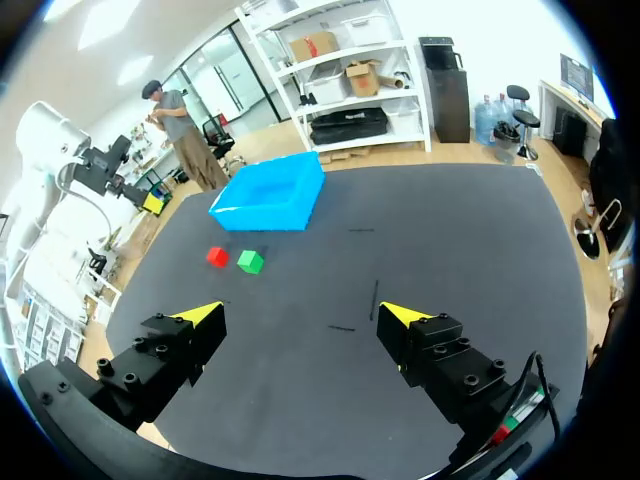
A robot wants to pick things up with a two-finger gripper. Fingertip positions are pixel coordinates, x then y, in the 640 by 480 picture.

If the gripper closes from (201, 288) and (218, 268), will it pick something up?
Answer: No

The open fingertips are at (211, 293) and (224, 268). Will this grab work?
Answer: No

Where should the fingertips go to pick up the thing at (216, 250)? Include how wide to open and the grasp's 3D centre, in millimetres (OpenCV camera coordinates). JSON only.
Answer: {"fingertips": [[211, 269], [228, 249]], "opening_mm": 57, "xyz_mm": [-190, 56, 423]}

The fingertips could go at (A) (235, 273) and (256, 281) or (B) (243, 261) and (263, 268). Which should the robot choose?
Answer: B

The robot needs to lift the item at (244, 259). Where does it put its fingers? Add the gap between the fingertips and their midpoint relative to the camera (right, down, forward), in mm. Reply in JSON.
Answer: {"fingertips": [[243, 283], [265, 247]], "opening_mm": 80, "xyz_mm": [-99, 58, 374]}

